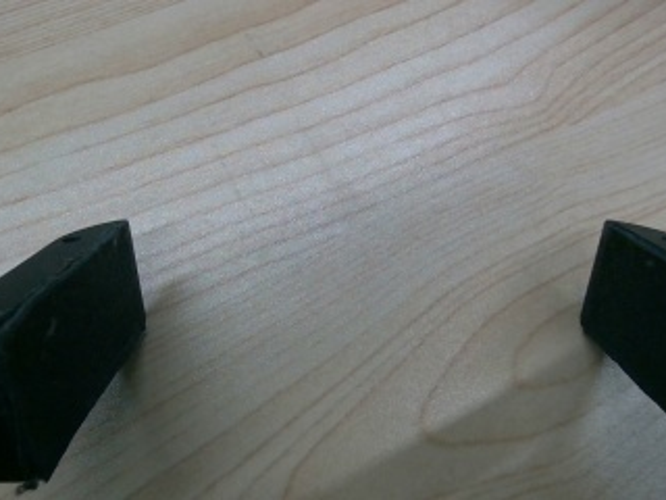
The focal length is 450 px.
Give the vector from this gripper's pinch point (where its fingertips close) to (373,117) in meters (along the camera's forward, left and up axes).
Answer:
(0.004, -0.001, 0.036)

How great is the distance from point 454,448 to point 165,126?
0.099 metres

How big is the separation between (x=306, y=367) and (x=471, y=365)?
3.4cm

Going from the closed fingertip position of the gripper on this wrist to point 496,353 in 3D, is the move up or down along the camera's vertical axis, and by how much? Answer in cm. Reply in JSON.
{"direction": "down", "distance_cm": 1.9}

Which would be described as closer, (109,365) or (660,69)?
(109,365)

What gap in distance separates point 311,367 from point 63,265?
0.161 feet

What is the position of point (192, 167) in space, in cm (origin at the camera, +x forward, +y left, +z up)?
(10.9, 3.4, 2.0)

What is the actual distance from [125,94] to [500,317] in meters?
0.107

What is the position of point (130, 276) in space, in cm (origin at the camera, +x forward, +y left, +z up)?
(8.0, 3.6, -0.5)

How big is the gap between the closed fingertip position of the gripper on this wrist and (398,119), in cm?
3.6

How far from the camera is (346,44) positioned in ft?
0.408

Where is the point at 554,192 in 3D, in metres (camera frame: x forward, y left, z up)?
(0.108, -0.053, 0.014)

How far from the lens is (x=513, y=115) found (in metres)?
0.116

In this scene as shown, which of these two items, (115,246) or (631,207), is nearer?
(115,246)

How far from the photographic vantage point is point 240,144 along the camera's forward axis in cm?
11.2

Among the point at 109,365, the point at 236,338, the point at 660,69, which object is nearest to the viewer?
the point at 109,365

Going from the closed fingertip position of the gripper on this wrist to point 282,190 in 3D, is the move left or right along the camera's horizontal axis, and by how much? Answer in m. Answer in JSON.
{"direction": "left", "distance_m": 0.021}

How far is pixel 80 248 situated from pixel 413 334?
0.064 meters

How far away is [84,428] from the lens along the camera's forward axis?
0.088m

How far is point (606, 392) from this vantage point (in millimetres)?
91

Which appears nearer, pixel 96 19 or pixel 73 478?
pixel 73 478

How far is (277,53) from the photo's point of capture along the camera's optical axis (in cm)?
12.3

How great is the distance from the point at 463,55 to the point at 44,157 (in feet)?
0.366

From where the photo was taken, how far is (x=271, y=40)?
0.124 metres

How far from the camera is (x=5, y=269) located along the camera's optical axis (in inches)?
3.89

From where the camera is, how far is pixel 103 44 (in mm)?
123

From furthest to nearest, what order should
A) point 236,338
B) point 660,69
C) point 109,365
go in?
point 660,69 > point 236,338 > point 109,365
